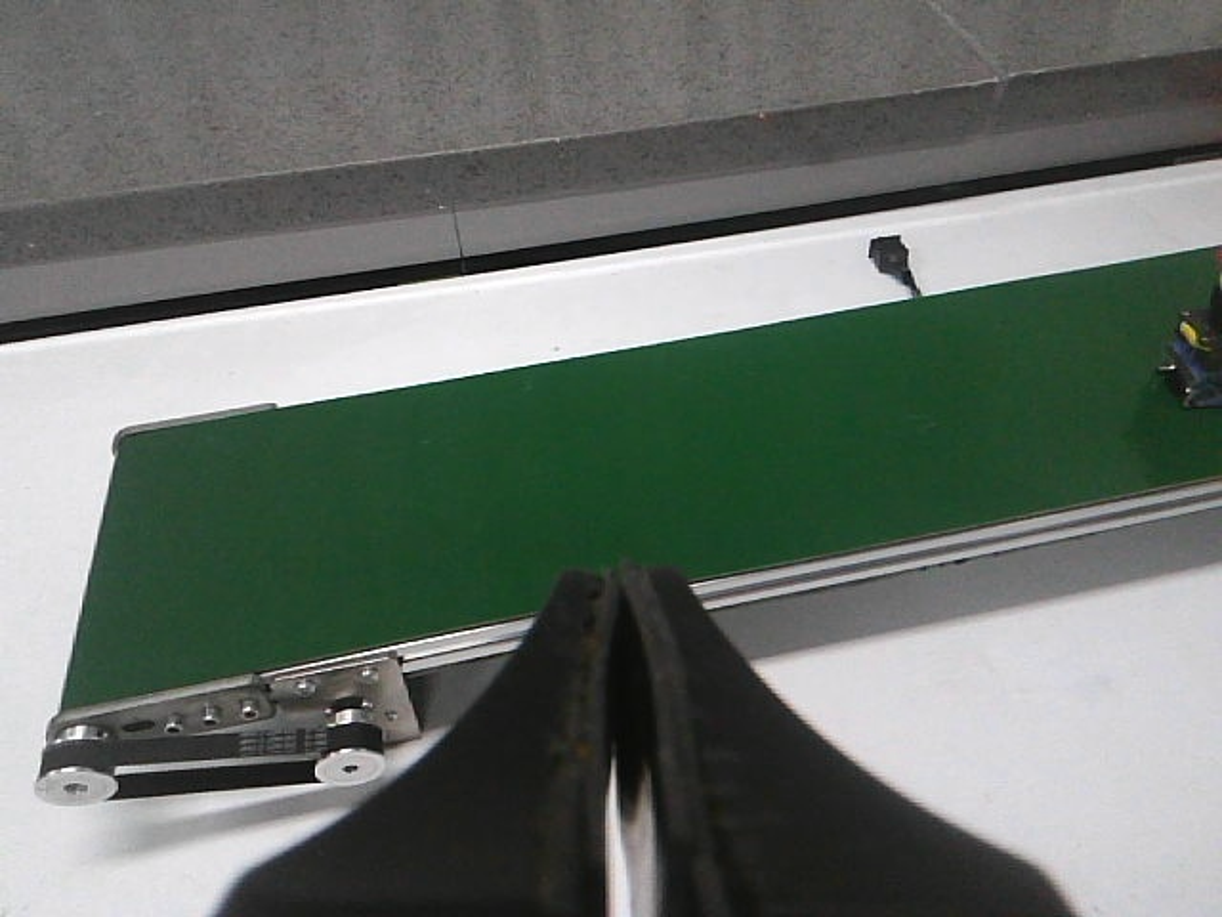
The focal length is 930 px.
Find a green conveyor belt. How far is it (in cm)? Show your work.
Position in the image: (270, 539)
Edge pixels: (92, 573), (1156, 362)
Size in the image = sqrt((1156 - 92)^2 + (573 - 362)^2) = 1085 px
Actual size ≈ 49.7 cm
Depth = focal length * actual size / size in the image = 930 * 49.7 / 1085 = 42.6 cm
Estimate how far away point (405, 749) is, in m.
0.409
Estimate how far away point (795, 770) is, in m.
0.071
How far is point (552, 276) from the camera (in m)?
0.645
